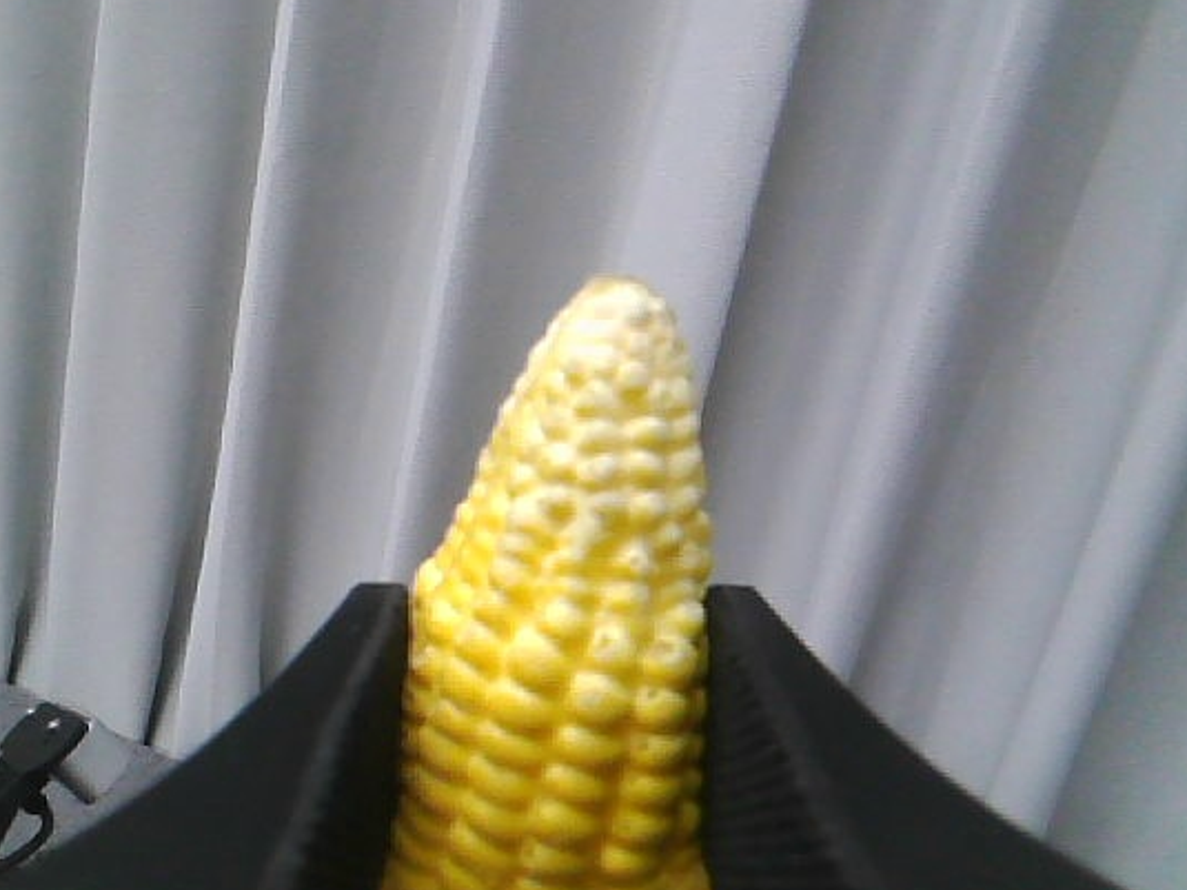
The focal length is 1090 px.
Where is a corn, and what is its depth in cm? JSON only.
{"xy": [555, 702], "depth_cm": 10.4}
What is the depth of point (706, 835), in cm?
11.1
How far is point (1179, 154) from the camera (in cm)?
58.7
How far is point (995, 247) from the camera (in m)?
0.616
